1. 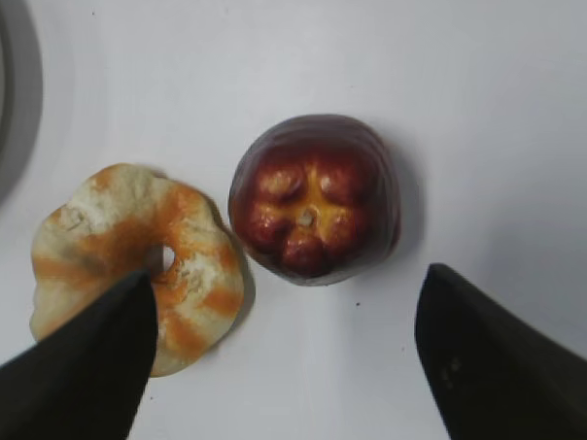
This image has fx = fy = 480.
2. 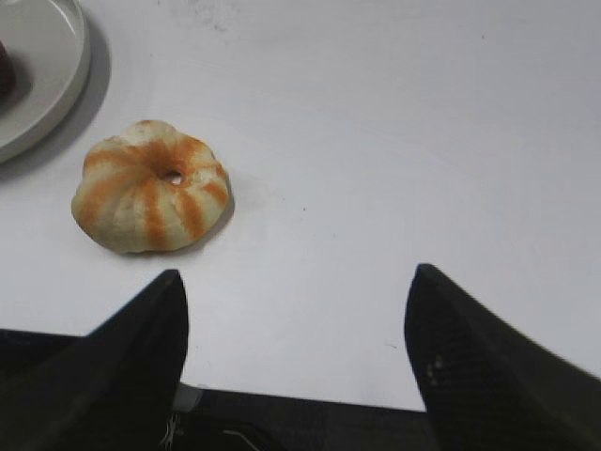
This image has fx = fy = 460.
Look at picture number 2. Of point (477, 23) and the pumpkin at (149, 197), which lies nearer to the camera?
The pumpkin at (149, 197).
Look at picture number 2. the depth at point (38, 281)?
33.0 cm.
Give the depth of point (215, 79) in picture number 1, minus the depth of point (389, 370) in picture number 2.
-6.1 cm.
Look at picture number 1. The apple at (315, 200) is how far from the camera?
15.7 cm.
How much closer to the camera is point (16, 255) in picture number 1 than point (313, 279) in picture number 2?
4.6 cm.
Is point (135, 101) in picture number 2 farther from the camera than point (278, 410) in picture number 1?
Yes.
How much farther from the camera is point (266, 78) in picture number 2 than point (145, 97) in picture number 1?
14.5 cm.
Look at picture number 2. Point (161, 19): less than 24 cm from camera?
No.
